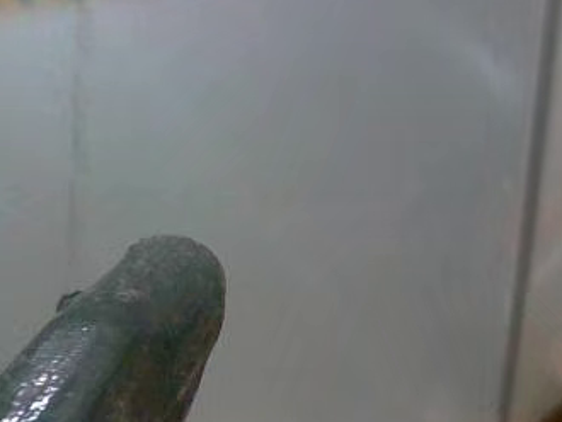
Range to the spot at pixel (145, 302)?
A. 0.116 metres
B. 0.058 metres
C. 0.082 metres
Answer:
C
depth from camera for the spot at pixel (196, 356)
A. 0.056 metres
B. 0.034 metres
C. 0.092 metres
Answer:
C
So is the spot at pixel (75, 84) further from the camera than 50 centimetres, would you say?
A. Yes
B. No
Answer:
B
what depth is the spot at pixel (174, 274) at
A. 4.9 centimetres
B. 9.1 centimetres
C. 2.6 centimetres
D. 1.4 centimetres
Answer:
B
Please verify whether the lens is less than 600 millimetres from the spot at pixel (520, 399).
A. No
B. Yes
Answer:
A
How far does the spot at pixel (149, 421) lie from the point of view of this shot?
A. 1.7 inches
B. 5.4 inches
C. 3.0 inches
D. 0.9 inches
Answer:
C
